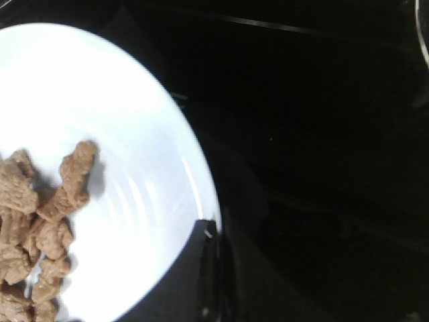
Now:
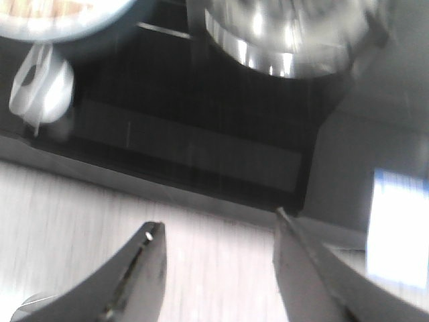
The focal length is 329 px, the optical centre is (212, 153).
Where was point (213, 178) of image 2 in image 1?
out of view
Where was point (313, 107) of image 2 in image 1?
out of view
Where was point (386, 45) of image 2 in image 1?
out of view
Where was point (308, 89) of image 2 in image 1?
out of view
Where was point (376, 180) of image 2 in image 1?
out of view
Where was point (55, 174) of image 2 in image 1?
out of view
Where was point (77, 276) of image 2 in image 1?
out of view
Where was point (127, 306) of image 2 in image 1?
on the gripper
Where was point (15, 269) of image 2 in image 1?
out of view
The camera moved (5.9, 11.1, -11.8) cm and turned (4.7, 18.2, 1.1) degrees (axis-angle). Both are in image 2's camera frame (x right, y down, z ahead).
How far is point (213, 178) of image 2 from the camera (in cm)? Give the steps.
Same point in image 1: out of view, so can't triangulate
Estimated depth: about 26.1 cm
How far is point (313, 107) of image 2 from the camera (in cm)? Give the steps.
Same point in image 1: out of view, so can't triangulate
Estimated depth: about 28.0 cm
